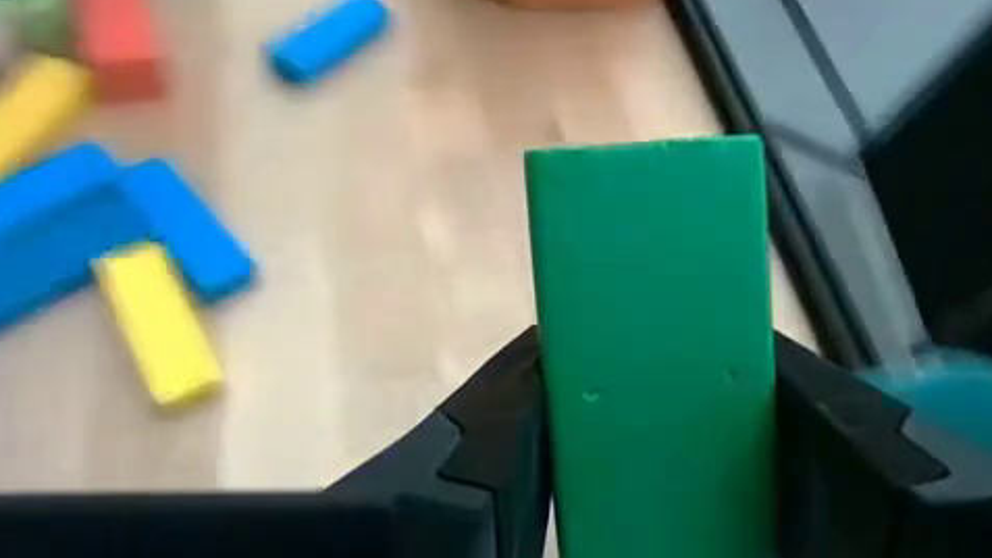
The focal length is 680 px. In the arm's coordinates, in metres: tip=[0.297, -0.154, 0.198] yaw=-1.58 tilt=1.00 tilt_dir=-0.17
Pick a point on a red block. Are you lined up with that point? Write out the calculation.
Red block: at (113, 15)
Spot straight below the gripper: (652, 351)
Offset right in the image: about -0.212 m
Offset up in the image: about 0.232 m
Image right, in the arm's axes = (cos(yaw), sin(yaw)) = (cos(-1.58), sin(-1.58)) = (-0.009, -1.000)
Image up, in the arm's axes = (-sin(yaw), cos(yaw)) = (1.000, -0.009)
Move = offset right * image right + offset up * image up = -0.212 * (-0.009, -1.000) + 0.232 * (1.000, -0.009) = (0.234, 0.210) m
Goal = tip + move = (0.297, -0.154) + (0.234, 0.210) = (0.531, 0.056) m
Distance to move = sqrt(0.234^2 + 0.210^2) = 0.314 m
Lined up (within 0.02 m)? 0.314 >= 0.02, so no
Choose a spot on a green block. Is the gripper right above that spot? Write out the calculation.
Green block: at (649, 211)
Spot straight below the gripper: (652, 351)
Offset right in the image: about -0.012 m
Offset up in the image: about 0.002 m
Image right, in the arm's axes = (cos(yaw), sin(yaw)) = (cos(-1.58), sin(-1.58)) = (-0.009, -1.000)
Image up, in the arm's axes = (-sin(yaw), cos(yaw)) = (1.000, -0.009)
Move = offset right * image right + offset up * image up = -0.012 * (-0.009, -1.000) + 0.002 * (1.000, -0.009) = (0.002, 0.012) m
Goal = tip + move = (0.297, -0.154) + (0.002, 0.012) = (0.299, -0.142) m
Distance to move = sqrt(0.002^2 + 0.012^2) = 0.012 m
Lined up (within 0.02 m)? 0.012 < 0.02, so yes
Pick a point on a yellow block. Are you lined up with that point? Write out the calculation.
Yellow block: at (154, 313)
Spot straight below the gripper: (652, 351)
Offset right in the image: about -0.149 m
Offset up in the image: about 0.088 m
Image right, in the arm's axes = (cos(yaw), sin(yaw)) = (cos(-1.58), sin(-1.58)) = (-0.009, -1.000)
Image up, in the arm's axes = (-sin(yaw), cos(yaw)) = (1.000, -0.009)
Move = offset right * image right + offset up * image up = -0.149 * (-0.009, -1.000) + 0.088 * (1.000, -0.009) = (0.089, 0.148) m
Goal = tip + move = (0.297, -0.154) + (0.089, 0.148) = (0.386, -0.006) m
Distance to move = sqrt(0.089^2 + 0.148^2) = 0.173 m
Lined up (within 0.02 m)? 0.173 >= 0.02, so no
